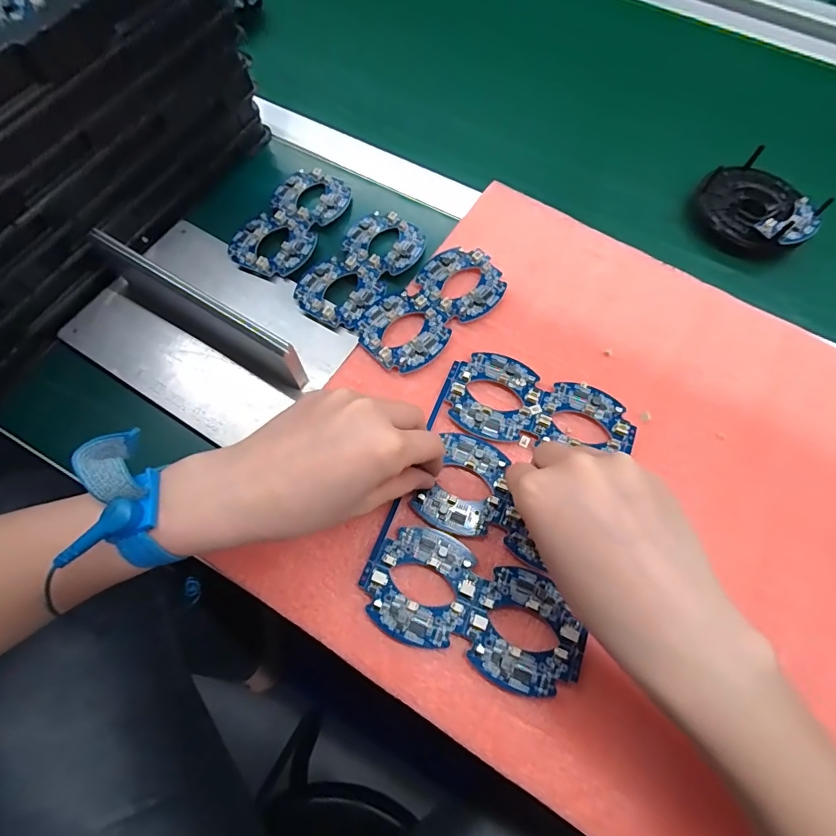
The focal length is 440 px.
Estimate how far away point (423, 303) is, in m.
0.353
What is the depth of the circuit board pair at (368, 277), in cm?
37.5
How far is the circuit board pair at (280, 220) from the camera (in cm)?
39.0
